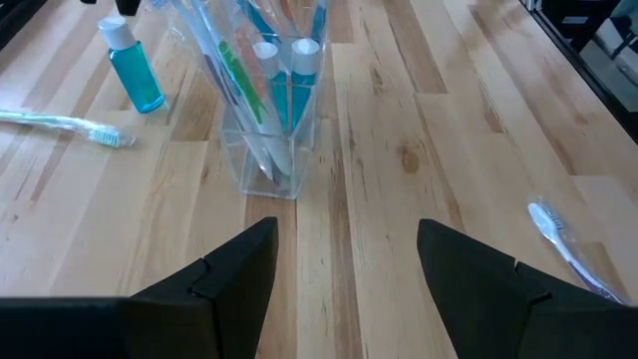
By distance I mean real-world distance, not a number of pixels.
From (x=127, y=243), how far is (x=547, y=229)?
348 millimetres

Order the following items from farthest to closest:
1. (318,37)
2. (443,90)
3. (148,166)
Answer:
(443,90)
(148,166)
(318,37)

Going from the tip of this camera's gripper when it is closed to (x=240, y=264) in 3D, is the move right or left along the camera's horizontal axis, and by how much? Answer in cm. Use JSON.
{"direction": "left", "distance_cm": 2.8}

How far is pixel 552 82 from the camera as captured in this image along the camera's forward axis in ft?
1.313

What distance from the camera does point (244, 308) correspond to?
0.074 meters

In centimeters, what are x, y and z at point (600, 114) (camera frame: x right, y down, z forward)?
(32.2, -7.8, 36.8)

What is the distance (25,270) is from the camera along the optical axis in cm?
23.9

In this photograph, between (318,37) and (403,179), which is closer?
(318,37)

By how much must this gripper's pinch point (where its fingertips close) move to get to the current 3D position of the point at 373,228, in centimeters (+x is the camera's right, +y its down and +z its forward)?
(3.4, 2.0, 16.2)

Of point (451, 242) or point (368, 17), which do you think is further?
point (368, 17)

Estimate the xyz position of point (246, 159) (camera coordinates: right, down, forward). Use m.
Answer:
(-0.071, -0.022, 0.310)

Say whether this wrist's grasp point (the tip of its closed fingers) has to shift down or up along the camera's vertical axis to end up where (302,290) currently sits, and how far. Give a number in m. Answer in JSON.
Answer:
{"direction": "down", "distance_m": 0.061}

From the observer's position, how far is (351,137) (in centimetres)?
33.3

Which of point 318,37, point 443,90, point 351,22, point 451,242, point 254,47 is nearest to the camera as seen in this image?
point 451,242

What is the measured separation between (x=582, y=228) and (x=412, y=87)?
0.222 metres

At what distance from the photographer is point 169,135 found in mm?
325

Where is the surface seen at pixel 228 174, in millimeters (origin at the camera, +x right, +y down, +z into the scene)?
(-86, -8, 300)

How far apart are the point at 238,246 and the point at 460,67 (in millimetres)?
418

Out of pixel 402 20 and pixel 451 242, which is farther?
pixel 402 20

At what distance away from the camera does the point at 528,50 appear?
0.441 meters

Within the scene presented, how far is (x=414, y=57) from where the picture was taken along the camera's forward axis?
0.421 metres

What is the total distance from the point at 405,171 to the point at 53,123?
34.6 cm

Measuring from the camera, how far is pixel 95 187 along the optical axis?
285mm

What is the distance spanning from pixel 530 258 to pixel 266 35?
0.281 m

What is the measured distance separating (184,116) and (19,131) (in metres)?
0.159

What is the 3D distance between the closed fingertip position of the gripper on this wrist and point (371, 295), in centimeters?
14.7

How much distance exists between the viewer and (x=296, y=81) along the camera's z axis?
0.884 feet
